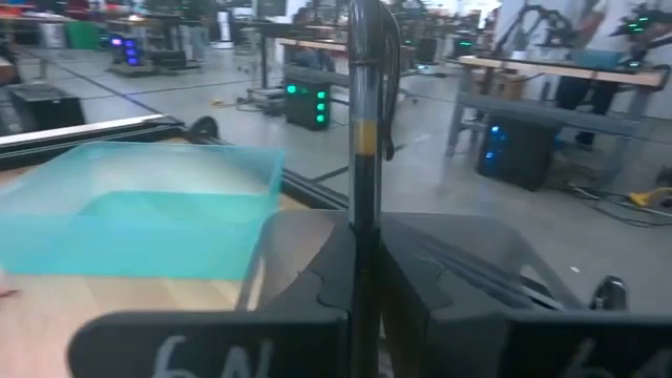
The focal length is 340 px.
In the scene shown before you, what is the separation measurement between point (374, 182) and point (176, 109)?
161.59 inches

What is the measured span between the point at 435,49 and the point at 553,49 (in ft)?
5.952

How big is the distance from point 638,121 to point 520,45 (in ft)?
3.311

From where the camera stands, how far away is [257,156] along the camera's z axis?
17.84 inches

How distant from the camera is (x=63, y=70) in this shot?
453.6 cm

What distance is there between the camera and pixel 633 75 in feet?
7.163

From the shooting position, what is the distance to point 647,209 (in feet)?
7.606

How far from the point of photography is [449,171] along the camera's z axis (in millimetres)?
2819

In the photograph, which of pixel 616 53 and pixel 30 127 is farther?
pixel 616 53

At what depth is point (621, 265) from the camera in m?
1.756

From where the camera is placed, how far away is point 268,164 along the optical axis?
1.499ft

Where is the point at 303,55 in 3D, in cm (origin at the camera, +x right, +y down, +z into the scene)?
(-34.0, -141.3, 362.1)

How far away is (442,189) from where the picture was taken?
8.219ft

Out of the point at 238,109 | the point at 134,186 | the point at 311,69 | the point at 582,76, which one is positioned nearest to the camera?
the point at 134,186

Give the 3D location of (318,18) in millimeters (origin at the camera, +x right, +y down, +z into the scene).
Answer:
(-186, -1829, 3662)

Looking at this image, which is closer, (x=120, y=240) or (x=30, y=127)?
(x=120, y=240)

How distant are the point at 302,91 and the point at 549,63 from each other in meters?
2.174

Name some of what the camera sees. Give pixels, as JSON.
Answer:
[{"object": "grey bin", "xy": [473, 252]}]
